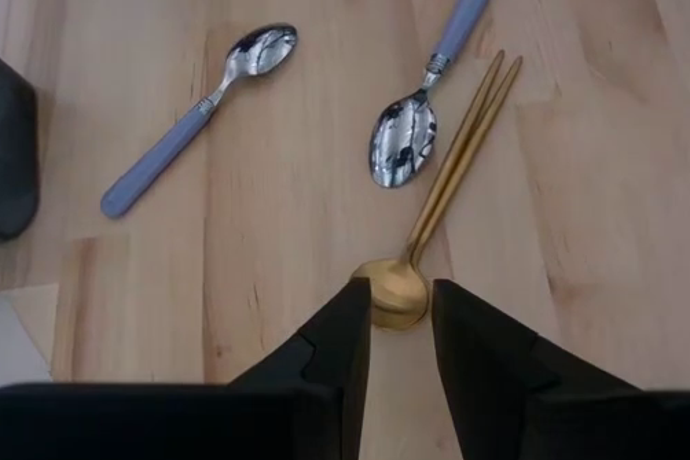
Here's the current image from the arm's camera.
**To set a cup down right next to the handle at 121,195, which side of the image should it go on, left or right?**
left

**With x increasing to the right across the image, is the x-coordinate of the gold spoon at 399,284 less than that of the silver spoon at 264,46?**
no

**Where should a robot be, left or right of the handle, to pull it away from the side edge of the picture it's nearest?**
right

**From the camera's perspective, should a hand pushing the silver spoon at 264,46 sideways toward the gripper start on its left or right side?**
left

